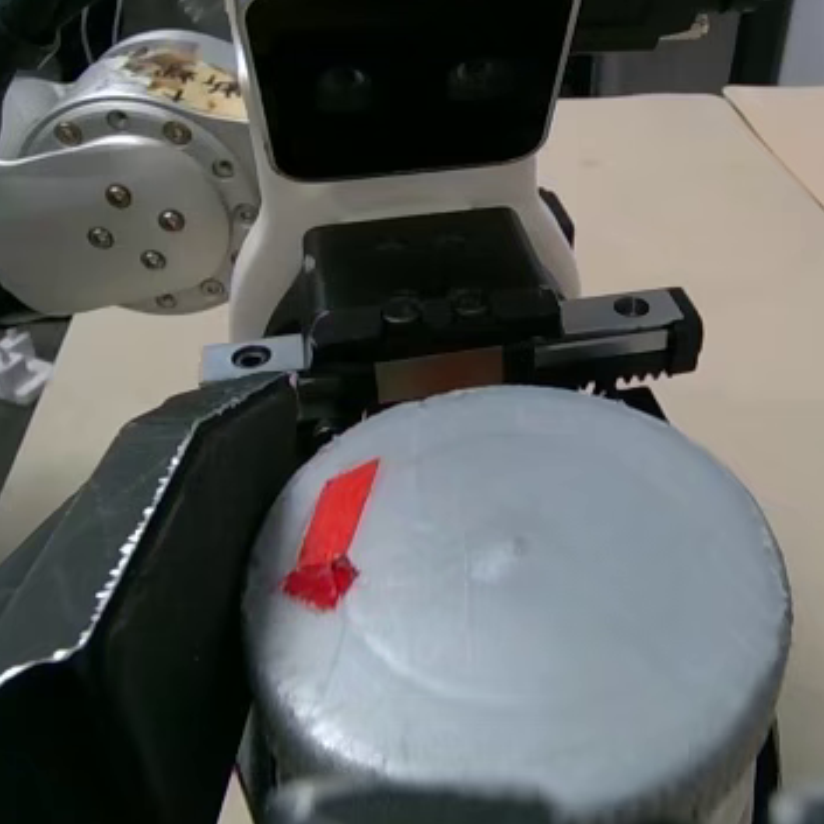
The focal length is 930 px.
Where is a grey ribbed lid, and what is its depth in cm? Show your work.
Position in the image: (563, 617)
Edge pixels: (255, 551), (785, 652)
Span in pixels = sqrt((785 - 255)^2 + (652 - 551)^2) = 540 px
Physical span: about 4.5 cm
Depth = focal length * physical span / span in pixels = 930 * 4.5 / 540 = 7.8 cm
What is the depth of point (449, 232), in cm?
14.6
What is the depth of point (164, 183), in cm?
19.9
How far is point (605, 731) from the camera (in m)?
0.066
